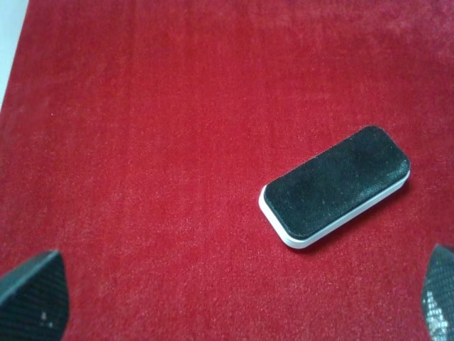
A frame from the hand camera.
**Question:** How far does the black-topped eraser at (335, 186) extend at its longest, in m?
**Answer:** 0.128m

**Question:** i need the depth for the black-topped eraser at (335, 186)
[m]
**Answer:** 0.353m

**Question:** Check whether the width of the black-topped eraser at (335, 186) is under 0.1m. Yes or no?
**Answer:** yes

